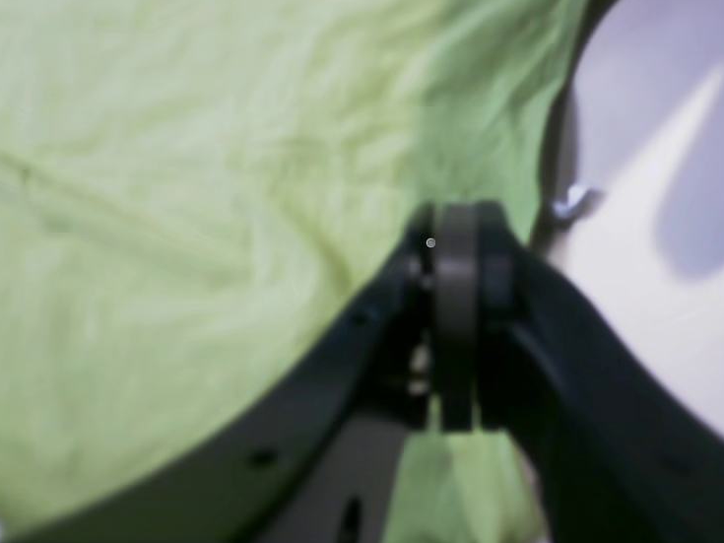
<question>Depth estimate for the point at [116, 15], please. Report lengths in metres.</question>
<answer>0.316 metres</answer>
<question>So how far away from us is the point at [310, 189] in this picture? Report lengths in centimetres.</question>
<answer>24.6 centimetres</answer>
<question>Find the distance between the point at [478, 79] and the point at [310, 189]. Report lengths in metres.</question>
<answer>0.087 metres</answer>
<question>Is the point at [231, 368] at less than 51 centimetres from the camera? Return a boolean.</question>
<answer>True</answer>
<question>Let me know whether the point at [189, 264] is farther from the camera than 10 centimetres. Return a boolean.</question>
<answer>True</answer>
